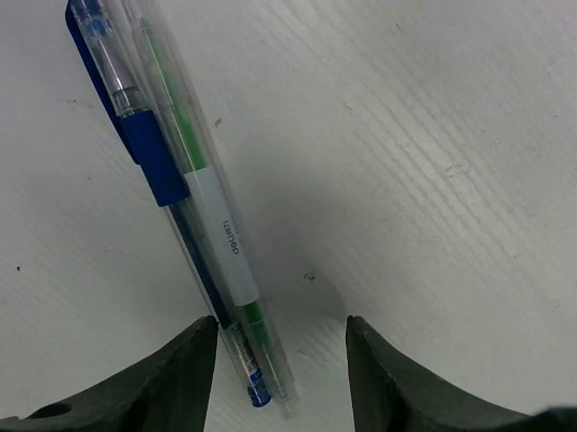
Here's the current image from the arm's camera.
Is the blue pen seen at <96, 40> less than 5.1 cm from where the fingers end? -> nope
